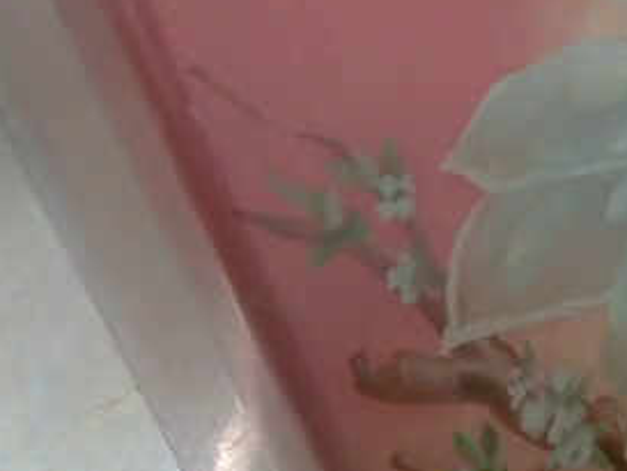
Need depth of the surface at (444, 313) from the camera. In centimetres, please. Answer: 7.4 cm
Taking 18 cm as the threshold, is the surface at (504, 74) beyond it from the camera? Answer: no
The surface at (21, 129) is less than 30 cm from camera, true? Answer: yes
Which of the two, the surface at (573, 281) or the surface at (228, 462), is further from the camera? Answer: the surface at (228, 462)
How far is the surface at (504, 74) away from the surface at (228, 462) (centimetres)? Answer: 10.7 cm
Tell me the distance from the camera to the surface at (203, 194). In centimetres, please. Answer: 6.5 cm
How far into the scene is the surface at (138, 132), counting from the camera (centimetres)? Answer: 6.6 cm
